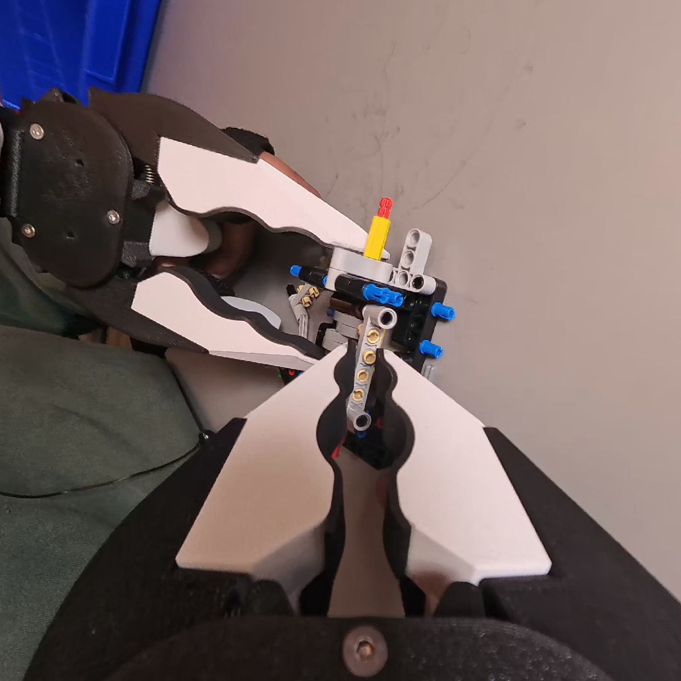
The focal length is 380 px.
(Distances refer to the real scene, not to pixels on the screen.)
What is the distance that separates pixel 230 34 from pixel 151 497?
332mm

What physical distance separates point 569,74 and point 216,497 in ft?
0.54

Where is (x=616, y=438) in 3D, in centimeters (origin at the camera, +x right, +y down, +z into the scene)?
(8.7, 3.2, 11.1)

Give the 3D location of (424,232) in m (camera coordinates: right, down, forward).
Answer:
(0.034, -0.041, 0.154)

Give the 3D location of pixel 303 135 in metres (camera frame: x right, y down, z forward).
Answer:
(-0.020, -0.114, 0.235)

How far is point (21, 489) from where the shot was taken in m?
0.24

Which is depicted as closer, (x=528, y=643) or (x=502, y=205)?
(x=528, y=643)

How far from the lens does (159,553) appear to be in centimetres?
6.3

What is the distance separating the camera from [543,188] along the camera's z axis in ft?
0.44

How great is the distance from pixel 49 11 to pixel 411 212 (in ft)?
1.98

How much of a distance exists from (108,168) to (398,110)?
0.13m

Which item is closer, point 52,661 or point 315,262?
point 52,661

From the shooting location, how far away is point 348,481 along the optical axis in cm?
19.7

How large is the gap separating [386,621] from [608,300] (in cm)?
11.5

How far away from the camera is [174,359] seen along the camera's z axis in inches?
14.73

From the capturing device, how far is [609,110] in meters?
0.12

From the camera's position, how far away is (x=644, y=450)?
0.345 feet

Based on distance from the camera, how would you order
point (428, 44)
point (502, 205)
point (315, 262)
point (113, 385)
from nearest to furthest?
point (502, 205)
point (428, 44)
point (315, 262)
point (113, 385)

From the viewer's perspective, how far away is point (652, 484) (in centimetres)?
10.3

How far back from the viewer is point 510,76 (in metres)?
0.14

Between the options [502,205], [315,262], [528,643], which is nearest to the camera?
[528,643]

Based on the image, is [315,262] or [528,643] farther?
[315,262]

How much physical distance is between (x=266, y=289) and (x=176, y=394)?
0.14m
